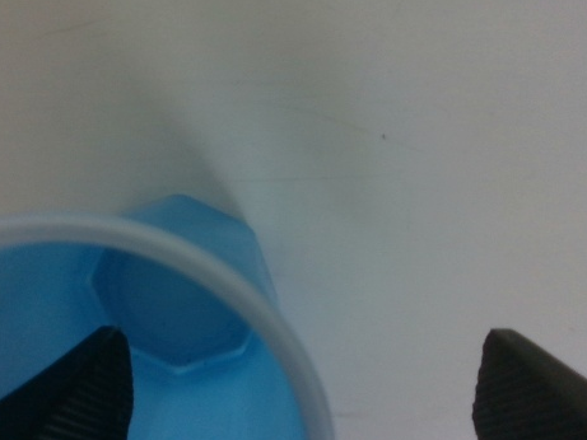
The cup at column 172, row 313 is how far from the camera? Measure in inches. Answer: 5.8
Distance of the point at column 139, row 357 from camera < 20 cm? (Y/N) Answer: Y.
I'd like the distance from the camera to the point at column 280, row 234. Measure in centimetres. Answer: 14.6
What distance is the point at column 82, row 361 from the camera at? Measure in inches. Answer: 3.8
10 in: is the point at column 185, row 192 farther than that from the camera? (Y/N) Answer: N.
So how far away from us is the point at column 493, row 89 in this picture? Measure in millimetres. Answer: 141
